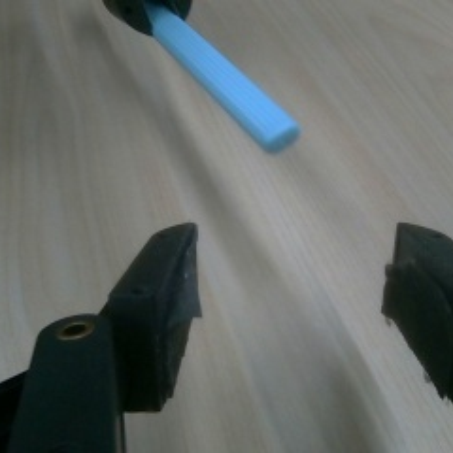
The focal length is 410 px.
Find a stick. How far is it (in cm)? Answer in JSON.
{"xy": [231, 83], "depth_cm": 12.7}
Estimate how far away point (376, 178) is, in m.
0.164
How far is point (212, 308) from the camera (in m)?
0.135
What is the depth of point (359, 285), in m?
0.139
